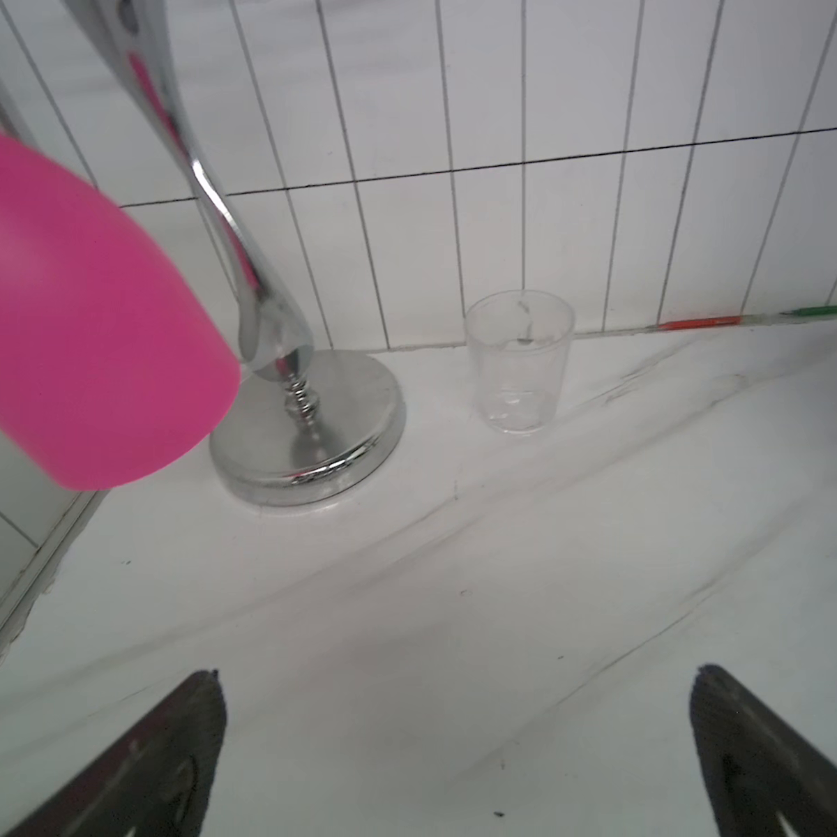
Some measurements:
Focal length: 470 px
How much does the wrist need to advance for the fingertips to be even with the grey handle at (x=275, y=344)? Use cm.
24.5cm
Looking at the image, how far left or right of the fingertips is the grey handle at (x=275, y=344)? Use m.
Left by 0.115m
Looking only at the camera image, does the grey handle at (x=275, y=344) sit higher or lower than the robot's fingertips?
Higher
